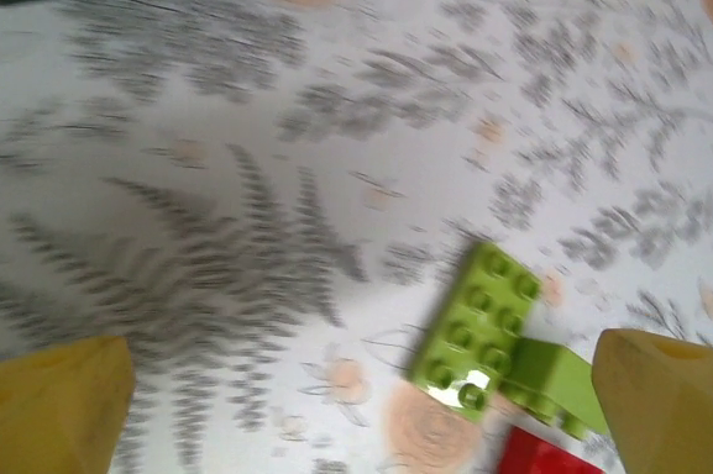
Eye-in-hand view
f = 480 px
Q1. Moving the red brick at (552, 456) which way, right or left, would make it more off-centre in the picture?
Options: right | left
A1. right

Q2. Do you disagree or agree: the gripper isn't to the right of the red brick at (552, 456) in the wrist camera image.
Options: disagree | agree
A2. agree

